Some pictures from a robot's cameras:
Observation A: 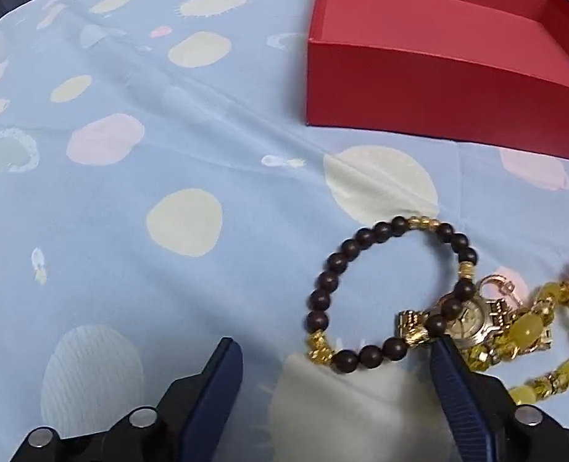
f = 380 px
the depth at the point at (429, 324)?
About 12.0cm from the camera.
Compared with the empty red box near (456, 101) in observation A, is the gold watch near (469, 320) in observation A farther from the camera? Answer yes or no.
no
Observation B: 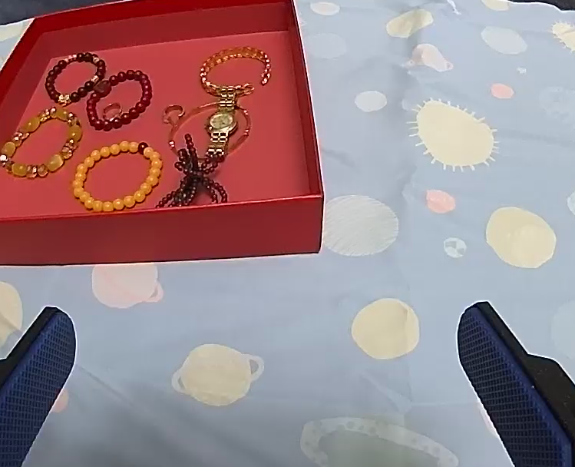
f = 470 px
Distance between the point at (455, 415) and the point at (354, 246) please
Straight line: 11.1cm.
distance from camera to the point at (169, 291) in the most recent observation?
The depth is 25.9cm.
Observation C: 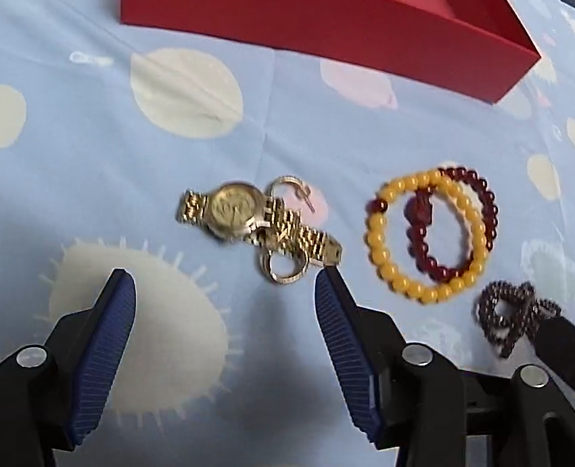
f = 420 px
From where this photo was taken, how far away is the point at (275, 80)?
18.9cm, roughly.
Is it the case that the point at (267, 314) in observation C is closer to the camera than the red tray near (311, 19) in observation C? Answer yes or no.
yes
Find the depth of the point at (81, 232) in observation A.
Roughly 15.5cm from the viewpoint.
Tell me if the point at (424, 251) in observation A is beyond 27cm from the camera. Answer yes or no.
no
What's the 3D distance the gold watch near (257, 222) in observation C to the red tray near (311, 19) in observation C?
It comes to 10.2cm.
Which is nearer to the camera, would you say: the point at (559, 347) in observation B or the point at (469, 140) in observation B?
Closer: the point at (559, 347) in observation B
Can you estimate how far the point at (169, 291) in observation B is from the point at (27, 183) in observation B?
It's about 14.9cm.
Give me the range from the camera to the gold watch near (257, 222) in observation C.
Somewhere near 15.3cm.
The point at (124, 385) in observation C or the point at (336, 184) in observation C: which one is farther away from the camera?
The point at (336, 184) in observation C, by depth.
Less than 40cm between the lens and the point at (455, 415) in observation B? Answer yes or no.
yes
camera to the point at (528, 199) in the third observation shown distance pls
22.5cm, roughly.
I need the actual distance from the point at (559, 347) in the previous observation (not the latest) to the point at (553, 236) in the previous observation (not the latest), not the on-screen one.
Just about 7.6cm.
